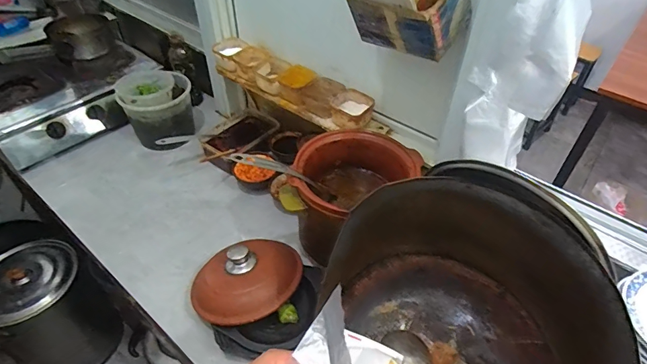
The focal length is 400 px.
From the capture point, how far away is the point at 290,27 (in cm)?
106.5

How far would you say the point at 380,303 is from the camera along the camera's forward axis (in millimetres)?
689

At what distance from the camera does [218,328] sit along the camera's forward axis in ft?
2.284

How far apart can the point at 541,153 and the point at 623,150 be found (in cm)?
36.9

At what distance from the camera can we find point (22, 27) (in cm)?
115.3

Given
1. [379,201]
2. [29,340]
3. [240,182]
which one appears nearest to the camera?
[379,201]

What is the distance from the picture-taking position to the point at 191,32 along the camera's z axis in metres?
1.007

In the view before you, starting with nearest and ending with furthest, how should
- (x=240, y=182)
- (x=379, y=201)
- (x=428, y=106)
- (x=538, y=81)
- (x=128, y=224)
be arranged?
(x=538, y=81) → (x=379, y=201) → (x=428, y=106) → (x=128, y=224) → (x=240, y=182)

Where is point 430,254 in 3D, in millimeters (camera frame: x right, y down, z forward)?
(210, 142, 764)

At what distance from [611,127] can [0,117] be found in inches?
94.76

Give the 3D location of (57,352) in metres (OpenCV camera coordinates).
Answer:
(-0.795, 0.509, 1.229)

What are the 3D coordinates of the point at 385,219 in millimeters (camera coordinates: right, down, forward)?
(106, 65, 674)

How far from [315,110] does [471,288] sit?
0.474 metres

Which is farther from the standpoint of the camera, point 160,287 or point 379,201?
point 160,287

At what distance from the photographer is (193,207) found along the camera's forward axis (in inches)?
36.67

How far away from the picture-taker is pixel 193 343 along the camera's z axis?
70.6 cm

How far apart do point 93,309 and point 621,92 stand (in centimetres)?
187.9

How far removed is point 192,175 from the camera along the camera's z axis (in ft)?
3.321

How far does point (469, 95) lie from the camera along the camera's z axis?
608mm

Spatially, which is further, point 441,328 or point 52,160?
point 52,160

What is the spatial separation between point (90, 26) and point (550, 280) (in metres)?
1.204

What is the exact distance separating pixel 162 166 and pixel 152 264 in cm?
28.4

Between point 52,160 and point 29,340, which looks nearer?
point 52,160
